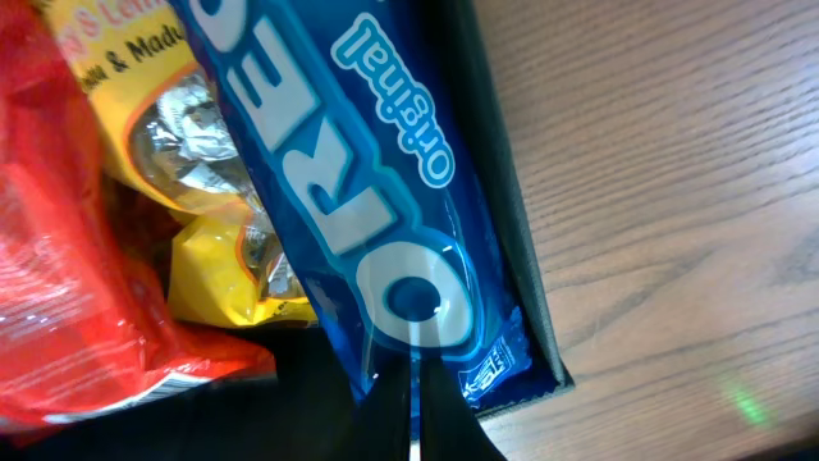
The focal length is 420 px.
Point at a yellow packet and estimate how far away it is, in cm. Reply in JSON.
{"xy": [234, 282], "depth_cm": 12.5}
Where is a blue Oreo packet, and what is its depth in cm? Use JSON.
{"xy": [337, 113], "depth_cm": 7.7}
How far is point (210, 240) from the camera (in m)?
0.12
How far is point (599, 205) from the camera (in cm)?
17.5
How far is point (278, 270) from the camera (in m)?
0.13
